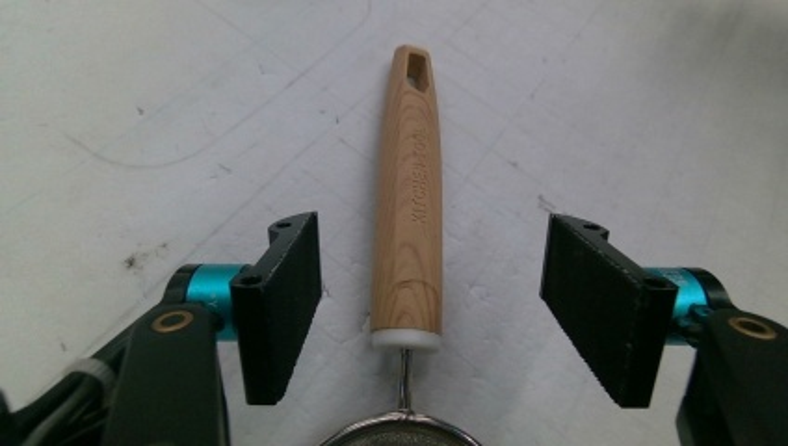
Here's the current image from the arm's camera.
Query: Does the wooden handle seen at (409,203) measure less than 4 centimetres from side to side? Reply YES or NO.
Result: YES
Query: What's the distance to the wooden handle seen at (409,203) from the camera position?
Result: Roughly 128 millimetres.
